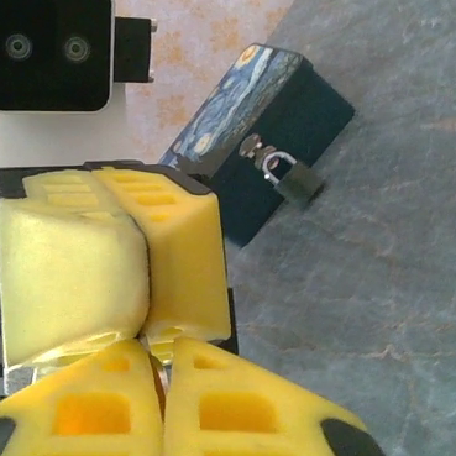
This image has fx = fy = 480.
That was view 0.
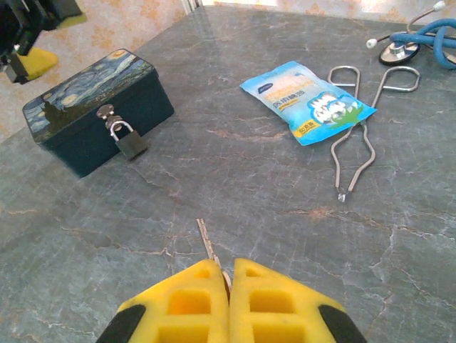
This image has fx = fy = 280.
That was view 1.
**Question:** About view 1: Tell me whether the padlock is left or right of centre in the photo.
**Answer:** Left.

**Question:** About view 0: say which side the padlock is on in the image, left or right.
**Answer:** Right.

